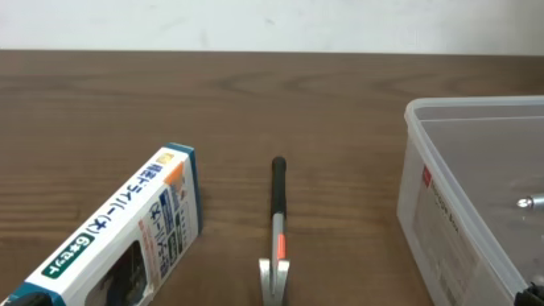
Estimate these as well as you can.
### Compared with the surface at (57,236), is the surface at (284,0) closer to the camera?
No.

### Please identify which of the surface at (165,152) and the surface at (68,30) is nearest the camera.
The surface at (165,152).

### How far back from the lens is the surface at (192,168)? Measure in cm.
About 29.2 cm.

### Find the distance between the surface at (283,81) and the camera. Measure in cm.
About 54.1 cm.

